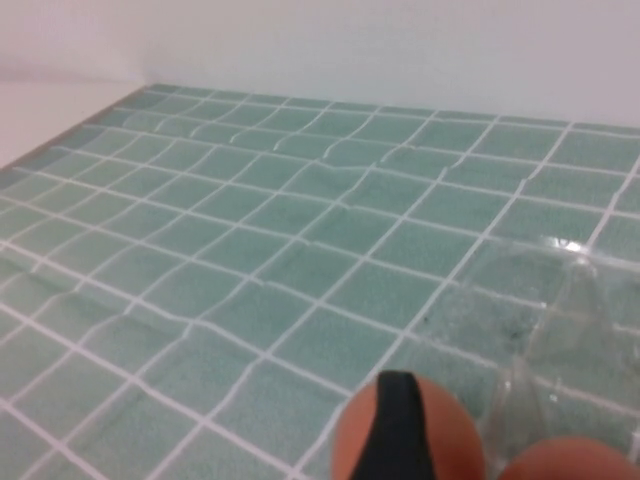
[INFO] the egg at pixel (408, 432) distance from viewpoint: 90 millimetres
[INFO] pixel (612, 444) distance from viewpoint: 210 millimetres
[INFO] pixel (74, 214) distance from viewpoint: 430 millimetres
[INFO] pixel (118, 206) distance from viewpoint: 426 millimetres
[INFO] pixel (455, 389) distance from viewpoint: 248 millimetres
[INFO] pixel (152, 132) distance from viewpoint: 531 millimetres
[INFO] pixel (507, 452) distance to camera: 216 millimetres
